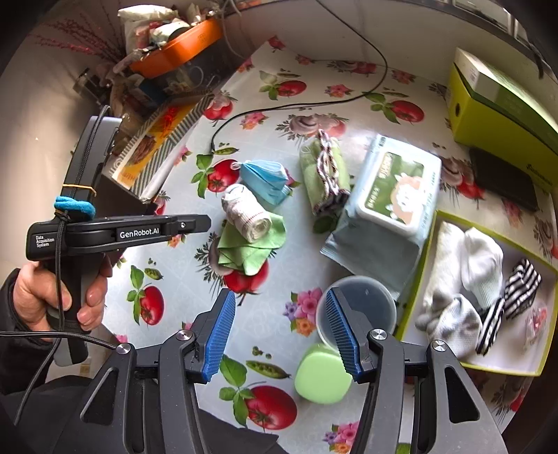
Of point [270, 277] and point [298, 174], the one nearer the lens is point [270, 277].
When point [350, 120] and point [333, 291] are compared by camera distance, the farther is point [350, 120].
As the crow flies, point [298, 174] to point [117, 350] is 29.2 cm.
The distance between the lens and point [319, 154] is 25.6 cm.
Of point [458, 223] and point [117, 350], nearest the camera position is point [117, 350].
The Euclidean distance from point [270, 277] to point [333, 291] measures 15.4 cm.
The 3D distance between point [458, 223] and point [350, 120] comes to 23.9 cm.
